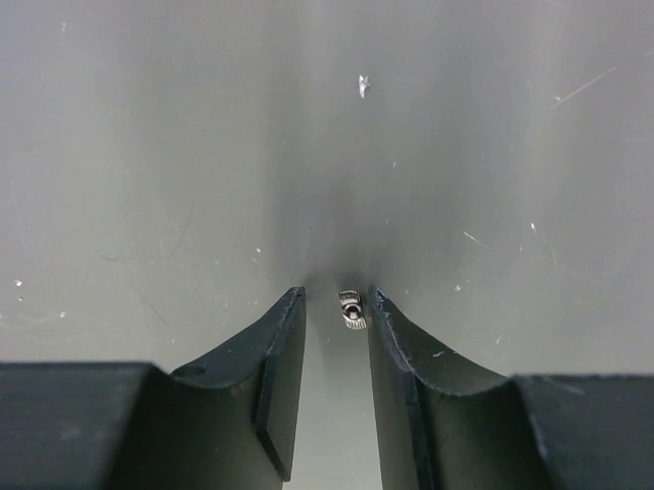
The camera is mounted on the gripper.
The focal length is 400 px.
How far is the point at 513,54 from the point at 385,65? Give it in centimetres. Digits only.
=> 4.2
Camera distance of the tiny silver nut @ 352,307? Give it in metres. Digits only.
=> 0.149
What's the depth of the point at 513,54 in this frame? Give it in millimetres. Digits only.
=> 130
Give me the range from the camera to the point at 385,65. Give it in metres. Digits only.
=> 0.134
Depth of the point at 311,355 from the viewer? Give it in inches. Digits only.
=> 6.2
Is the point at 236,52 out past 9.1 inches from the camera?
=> No.
